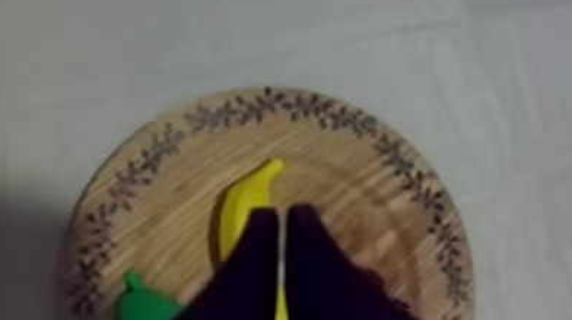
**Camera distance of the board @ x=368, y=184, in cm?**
Maybe 45.4 centimetres.

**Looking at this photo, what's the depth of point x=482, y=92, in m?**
Point x=482, y=92 sits about 0.515 metres away.

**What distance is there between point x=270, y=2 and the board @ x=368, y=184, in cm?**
About 17.6 centimetres apart.

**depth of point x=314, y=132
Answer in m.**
That's 0.450 metres.

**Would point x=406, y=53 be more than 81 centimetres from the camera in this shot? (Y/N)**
N

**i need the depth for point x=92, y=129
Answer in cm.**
Close to 41.4 centimetres.

